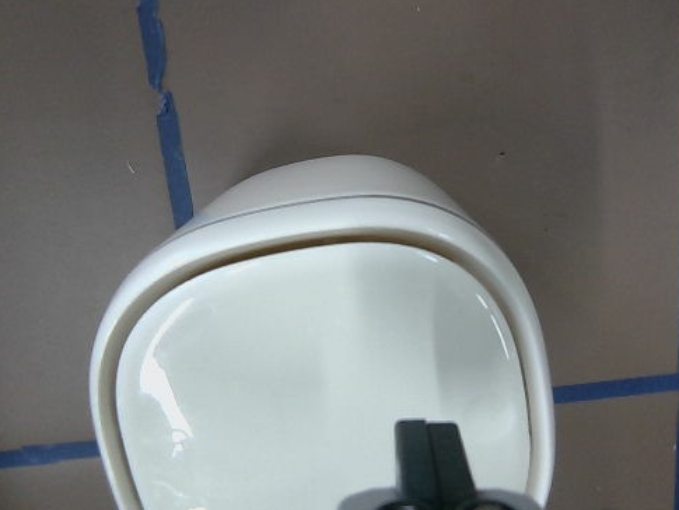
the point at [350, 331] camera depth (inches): 6.9
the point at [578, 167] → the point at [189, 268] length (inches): 7.9
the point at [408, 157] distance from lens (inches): 11.6
